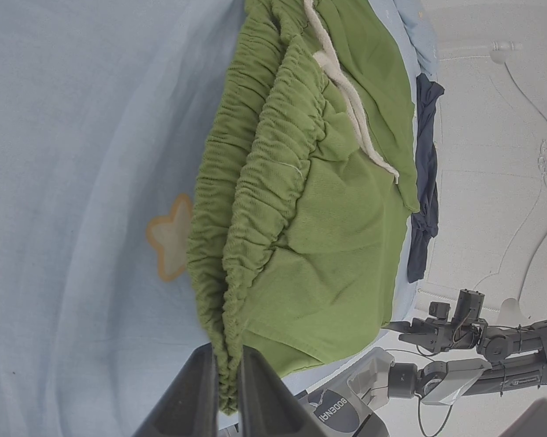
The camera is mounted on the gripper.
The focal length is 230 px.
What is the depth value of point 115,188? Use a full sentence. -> Point 115,188 has a depth from the camera of 0.069 metres.
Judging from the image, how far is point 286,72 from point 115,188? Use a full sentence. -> The distance of point 286,72 from point 115,188 is about 0.085 metres.
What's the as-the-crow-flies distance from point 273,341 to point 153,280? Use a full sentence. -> The actual distance between point 273,341 and point 153,280 is close to 0.078 metres.
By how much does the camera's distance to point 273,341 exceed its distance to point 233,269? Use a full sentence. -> In this image, point 273,341 is behind point 233,269 by roughly 0.037 metres.
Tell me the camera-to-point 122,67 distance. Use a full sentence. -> Point 122,67 is at a depth of 0.065 metres.
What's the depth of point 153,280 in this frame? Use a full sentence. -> From the lens, point 153,280 is about 0.084 metres away.
